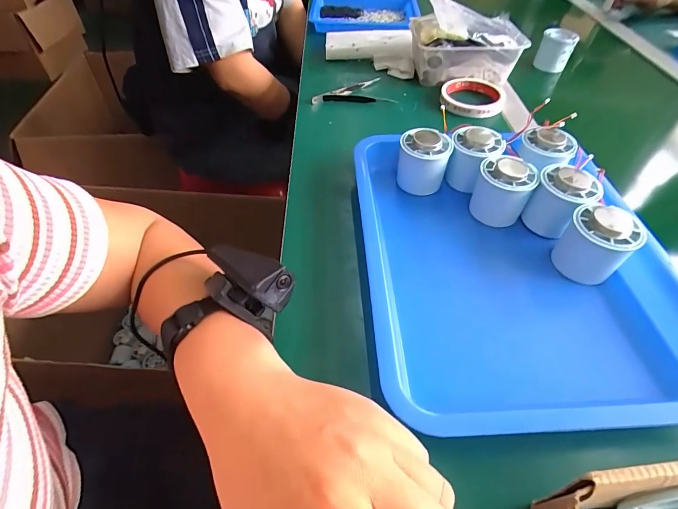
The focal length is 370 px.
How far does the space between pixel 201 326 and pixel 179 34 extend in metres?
0.52

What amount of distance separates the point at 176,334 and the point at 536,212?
13.09 inches

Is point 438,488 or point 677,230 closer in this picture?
point 438,488

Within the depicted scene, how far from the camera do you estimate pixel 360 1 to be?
78.1 cm

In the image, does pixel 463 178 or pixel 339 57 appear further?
pixel 339 57

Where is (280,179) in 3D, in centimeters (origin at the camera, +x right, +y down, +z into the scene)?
(-14.8, -19.3, 94.9)

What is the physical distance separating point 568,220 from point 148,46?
29.17 inches

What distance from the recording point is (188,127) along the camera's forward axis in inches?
33.22

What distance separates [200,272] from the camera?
29.4 cm

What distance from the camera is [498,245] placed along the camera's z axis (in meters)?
0.39

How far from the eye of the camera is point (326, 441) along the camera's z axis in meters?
0.17

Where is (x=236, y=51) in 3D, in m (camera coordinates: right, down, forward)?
(-0.169, -0.334, 0.613)

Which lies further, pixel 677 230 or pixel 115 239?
pixel 677 230

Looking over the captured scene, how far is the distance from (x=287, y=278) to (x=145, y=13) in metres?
0.65

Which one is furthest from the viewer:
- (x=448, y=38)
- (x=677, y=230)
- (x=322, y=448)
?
(x=677, y=230)

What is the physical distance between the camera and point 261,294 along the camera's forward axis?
23.4 centimetres

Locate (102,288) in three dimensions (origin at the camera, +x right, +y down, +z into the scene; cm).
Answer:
(-21.3, 3.0, 33.7)

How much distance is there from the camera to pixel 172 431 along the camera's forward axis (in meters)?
0.43

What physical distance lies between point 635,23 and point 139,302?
123.1cm

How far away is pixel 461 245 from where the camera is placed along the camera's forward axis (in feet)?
1.39

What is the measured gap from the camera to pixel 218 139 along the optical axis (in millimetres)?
865

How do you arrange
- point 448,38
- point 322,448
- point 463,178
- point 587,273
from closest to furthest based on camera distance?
point 322,448
point 587,273
point 463,178
point 448,38

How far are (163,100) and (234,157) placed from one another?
7.57 inches
